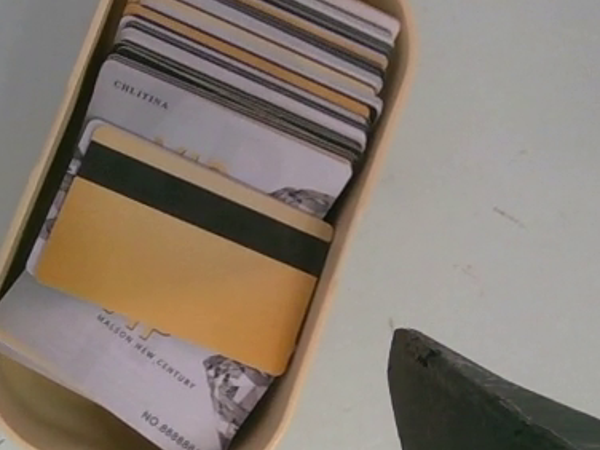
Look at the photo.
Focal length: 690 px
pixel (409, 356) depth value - 139 mm.
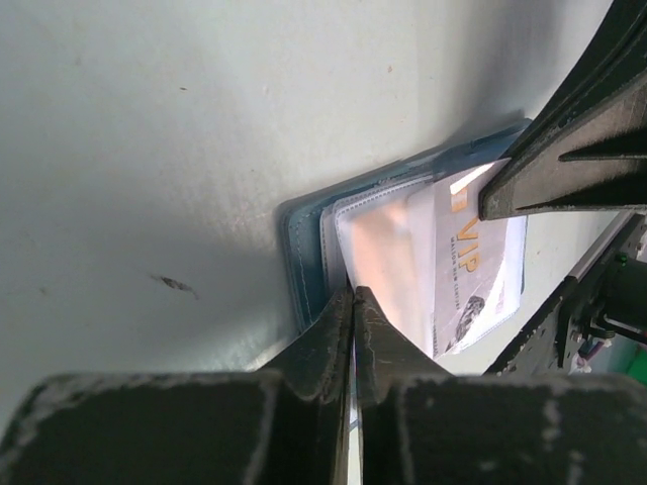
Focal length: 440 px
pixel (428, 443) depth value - 30 mm.
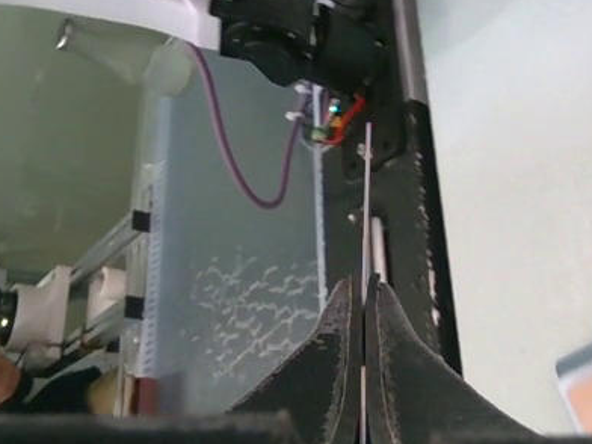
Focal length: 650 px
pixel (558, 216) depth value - 374 mm.
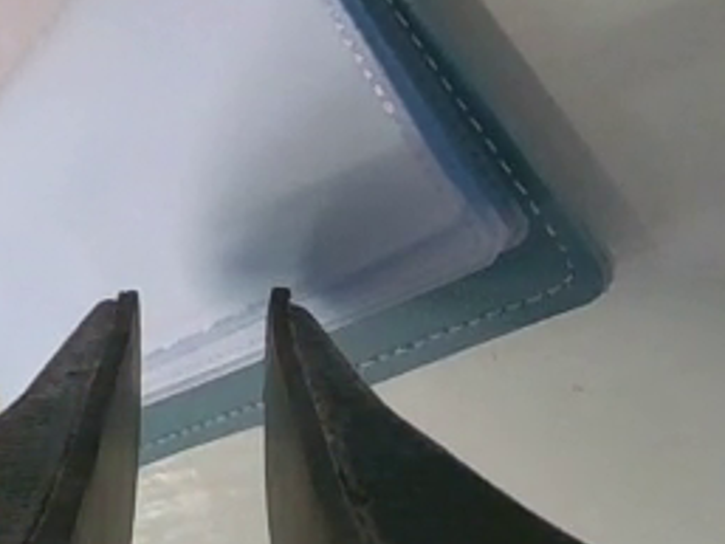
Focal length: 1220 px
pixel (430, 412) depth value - 177 mm.
